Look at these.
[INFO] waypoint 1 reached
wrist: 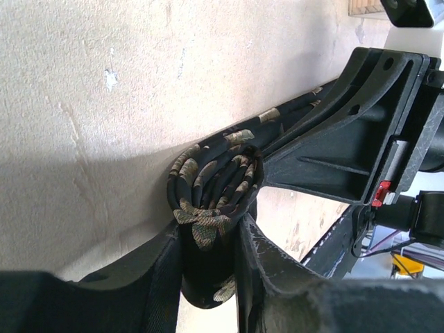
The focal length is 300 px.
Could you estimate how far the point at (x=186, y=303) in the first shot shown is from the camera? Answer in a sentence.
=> From the lens, the point at (x=186, y=303) in the first shot shown is about 203 mm away.
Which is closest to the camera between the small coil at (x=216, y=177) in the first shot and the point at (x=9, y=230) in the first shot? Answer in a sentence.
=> Depth-wise, of the small coil at (x=216, y=177) in the first shot and the point at (x=9, y=230) in the first shot, the nearer is the point at (x=9, y=230) in the first shot.
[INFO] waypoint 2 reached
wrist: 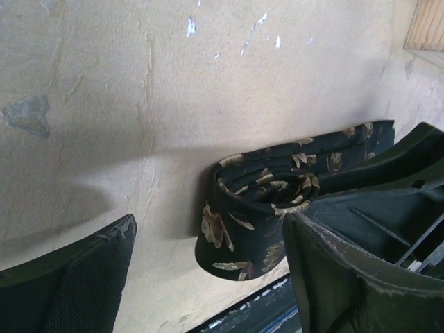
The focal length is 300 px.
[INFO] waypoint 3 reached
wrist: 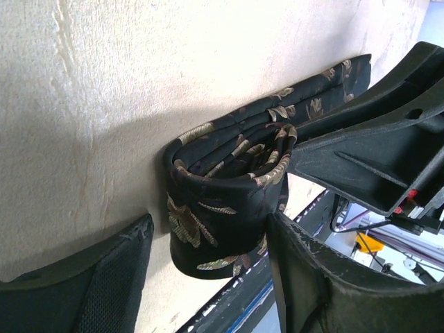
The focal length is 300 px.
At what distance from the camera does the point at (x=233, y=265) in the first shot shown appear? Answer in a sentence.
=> As far as I can tell, the point at (x=233, y=265) in the first shot shown is 137 mm from the camera.
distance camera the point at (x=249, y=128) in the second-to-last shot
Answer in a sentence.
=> The point at (x=249, y=128) in the second-to-last shot sits 208 mm from the camera.
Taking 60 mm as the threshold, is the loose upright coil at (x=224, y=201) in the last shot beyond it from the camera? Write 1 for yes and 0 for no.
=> 1
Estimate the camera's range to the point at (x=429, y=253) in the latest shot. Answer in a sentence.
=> The range from the camera to the point at (x=429, y=253) in the latest shot is 717 mm.
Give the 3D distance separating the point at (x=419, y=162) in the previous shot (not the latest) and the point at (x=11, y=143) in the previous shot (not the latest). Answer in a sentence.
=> Taking depth into account, the point at (x=419, y=162) in the previous shot (not the latest) and the point at (x=11, y=143) in the previous shot (not the latest) are 262 mm apart.
